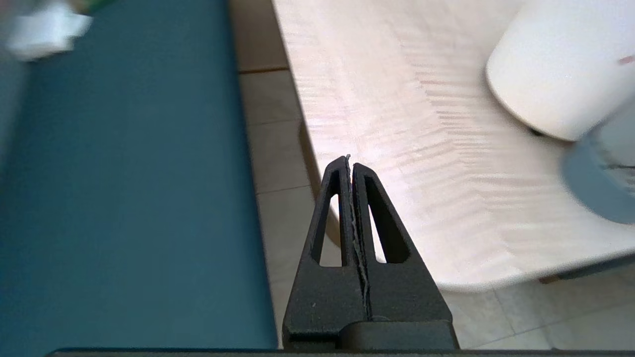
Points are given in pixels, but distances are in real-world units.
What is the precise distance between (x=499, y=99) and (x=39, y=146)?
88.8 cm

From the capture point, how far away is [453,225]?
35.8 cm

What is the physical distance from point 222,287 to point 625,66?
62.6 centimetres

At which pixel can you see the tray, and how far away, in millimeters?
(593,189), 371 millimeters

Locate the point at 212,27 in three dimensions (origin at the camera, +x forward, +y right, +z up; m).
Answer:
(0.933, -0.301, 0.461)

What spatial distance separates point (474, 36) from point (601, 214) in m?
0.345

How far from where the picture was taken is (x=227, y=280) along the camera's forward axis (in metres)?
0.580

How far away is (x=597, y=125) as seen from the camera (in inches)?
15.32

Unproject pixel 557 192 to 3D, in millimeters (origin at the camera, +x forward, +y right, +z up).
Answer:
(394, 301, -9)

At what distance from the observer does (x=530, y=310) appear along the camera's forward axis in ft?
3.457

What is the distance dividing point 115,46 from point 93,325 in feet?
2.349

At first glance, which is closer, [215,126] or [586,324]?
[215,126]

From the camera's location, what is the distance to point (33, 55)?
80.5cm

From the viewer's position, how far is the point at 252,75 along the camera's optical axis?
145.5cm

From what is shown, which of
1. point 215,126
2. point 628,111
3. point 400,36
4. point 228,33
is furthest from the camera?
point 228,33

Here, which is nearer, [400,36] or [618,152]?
[618,152]

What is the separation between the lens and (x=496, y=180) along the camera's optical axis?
39.3 centimetres

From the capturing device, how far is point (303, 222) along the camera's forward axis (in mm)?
1104
